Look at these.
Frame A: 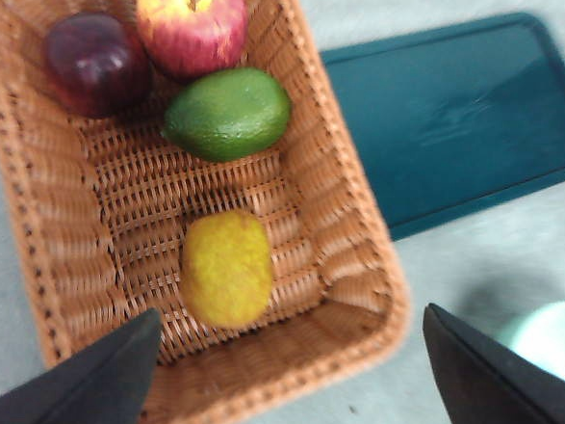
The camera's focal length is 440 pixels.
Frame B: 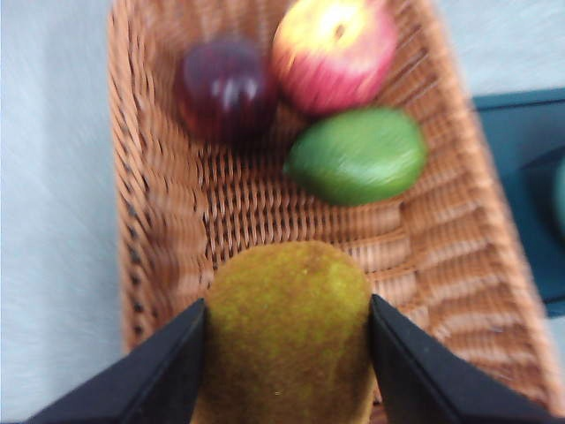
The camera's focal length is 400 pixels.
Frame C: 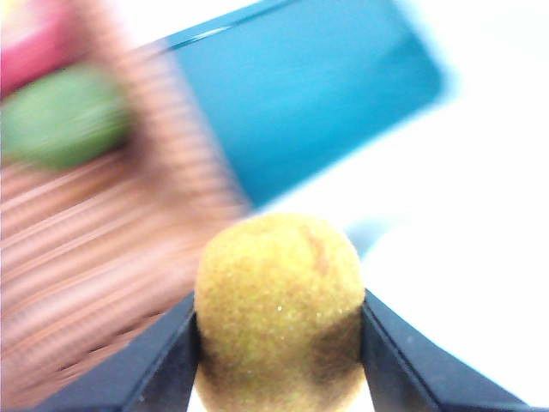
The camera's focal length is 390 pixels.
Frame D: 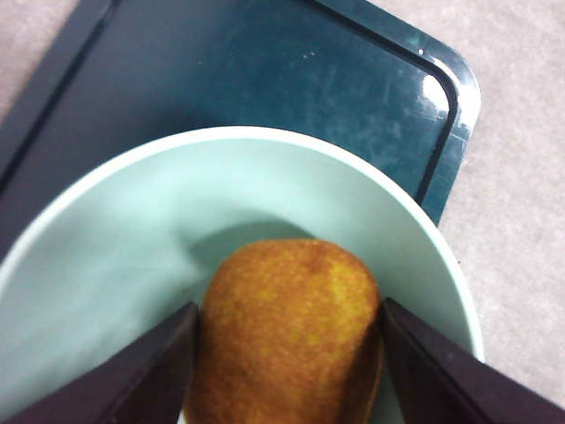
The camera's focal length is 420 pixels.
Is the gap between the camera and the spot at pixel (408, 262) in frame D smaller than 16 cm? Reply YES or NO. YES
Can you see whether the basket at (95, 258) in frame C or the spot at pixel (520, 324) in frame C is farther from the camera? Out of the basket at (95, 258) in frame C and the spot at pixel (520, 324) in frame C, the one further from the camera is the spot at pixel (520, 324) in frame C.
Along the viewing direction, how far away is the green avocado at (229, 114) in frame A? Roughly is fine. The camera's distance to the green avocado at (229, 114) in frame A comes out to 27 cm.
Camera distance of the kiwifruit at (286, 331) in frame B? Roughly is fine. Measured from the camera, the kiwifruit at (286, 331) in frame B is 10 cm away.
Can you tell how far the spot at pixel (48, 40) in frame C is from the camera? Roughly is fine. The spot at pixel (48, 40) in frame C appears at a camera distance of 24 cm.
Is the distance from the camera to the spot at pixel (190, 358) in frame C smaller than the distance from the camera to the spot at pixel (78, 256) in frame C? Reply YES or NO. YES
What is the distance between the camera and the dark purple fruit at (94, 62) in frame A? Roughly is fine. The distance between the lens and the dark purple fruit at (94, 62) in frame A is 25 cm.
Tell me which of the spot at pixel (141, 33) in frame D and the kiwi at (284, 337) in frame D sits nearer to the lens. Of the spot at pixel (141, 33) in frame D and the kiwi at (284, 337) in frame D, the one in front from the camera's view is the kiwi at (284, 337) in frame D.
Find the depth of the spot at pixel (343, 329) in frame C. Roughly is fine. The camera's distance to the spot at pixel (343, 329) in frame C comes out to 10 cm.
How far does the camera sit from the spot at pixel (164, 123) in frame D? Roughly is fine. The range from the camera to the spot at pixel (164, 123) in frame D is 16 cm.
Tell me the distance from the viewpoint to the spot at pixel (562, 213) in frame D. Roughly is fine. The photo places the spot at pixel (562, 213) in frame D at a depth of 19 cm.
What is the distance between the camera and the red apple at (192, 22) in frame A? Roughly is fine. The z-distance from the camera to the red apple at (192, 22) in frame A is 26 cm.
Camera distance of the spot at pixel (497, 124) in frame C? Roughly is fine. The photo places the spot at pixel (497, 124) in frame C at a depth of 38 cm.
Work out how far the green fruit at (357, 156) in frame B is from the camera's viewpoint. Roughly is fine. The green fruit at (357, 156) in frame B has a depth from the camera of 22 cm.
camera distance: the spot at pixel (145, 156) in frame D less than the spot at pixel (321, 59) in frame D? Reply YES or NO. YES
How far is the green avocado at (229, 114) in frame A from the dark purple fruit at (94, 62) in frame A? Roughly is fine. As the crow flies, the green avocado at (229, 114) in frame A to the dark purple fruit at (94, 62) in frame A is 8 cm.
